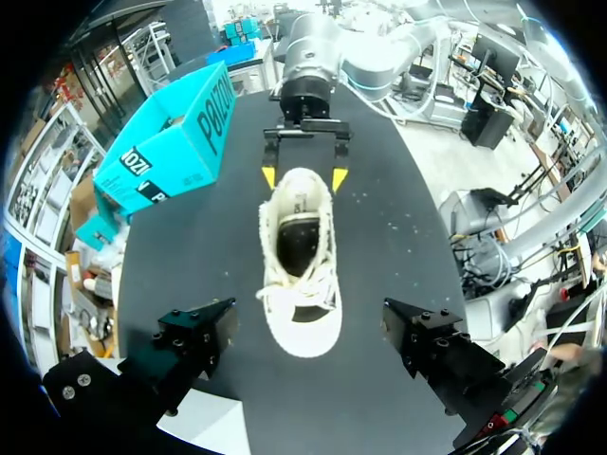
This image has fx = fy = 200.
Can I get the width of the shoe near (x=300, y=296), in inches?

2.9in

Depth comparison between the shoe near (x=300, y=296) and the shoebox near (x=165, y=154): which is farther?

the shoebox

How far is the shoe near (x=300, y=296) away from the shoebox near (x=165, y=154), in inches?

12.6in

